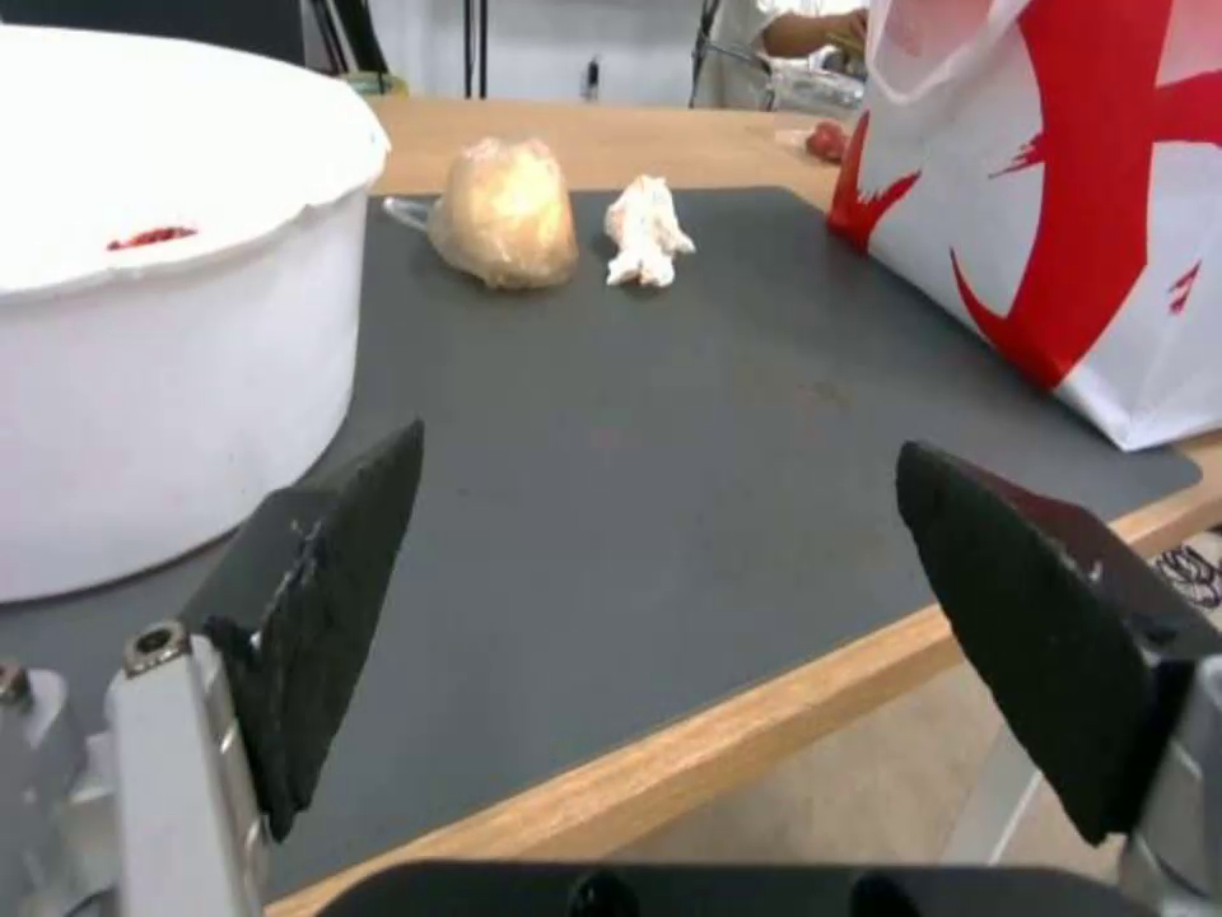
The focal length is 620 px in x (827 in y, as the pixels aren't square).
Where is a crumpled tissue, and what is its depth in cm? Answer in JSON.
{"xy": [648, 232], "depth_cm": 42.7}
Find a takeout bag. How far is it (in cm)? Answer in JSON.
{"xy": [1082, 191], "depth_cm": 33.9}
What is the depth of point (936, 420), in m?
0.36
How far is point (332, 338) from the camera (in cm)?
23.7
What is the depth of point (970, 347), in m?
0.43
